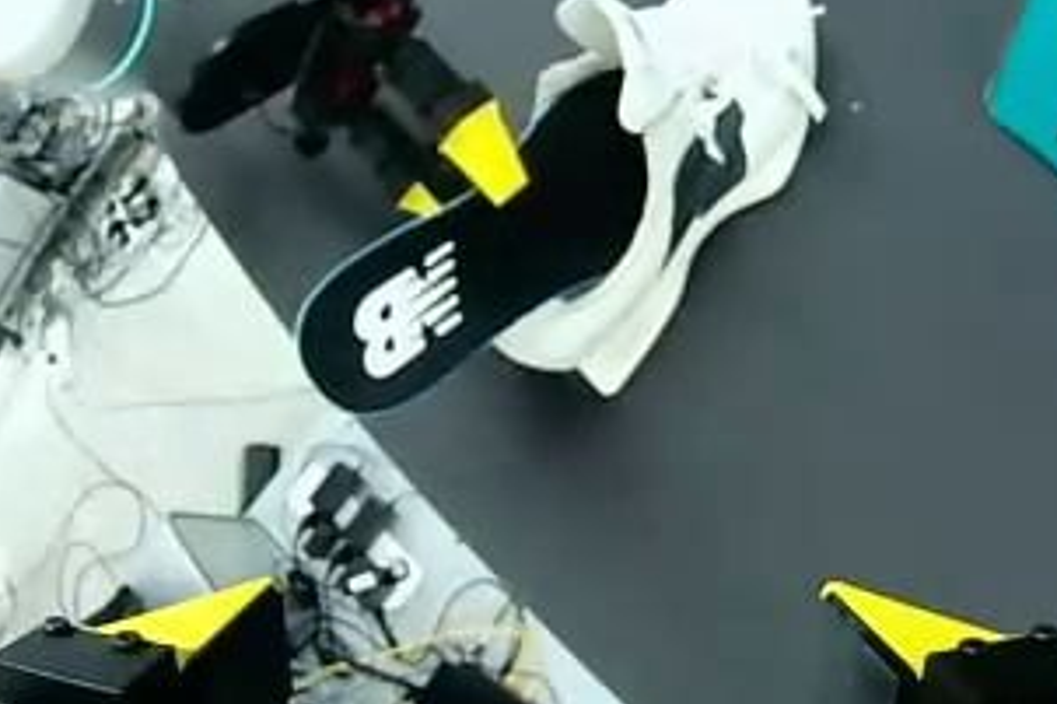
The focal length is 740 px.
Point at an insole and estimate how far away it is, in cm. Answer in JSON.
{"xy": [404, 313], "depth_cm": 28.8}
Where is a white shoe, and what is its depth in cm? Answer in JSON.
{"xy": [715, 68], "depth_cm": 36.3}
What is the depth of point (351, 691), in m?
1.071
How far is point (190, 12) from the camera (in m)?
0.250
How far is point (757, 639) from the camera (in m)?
0.363
